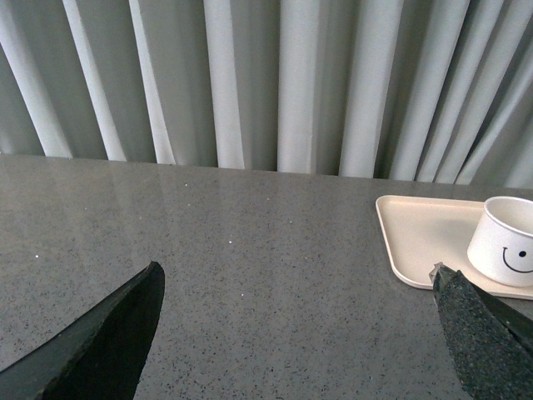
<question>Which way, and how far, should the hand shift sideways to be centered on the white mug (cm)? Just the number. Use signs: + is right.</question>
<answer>+27.8</answer>
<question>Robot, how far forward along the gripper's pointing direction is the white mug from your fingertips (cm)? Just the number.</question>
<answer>24.2</answer>
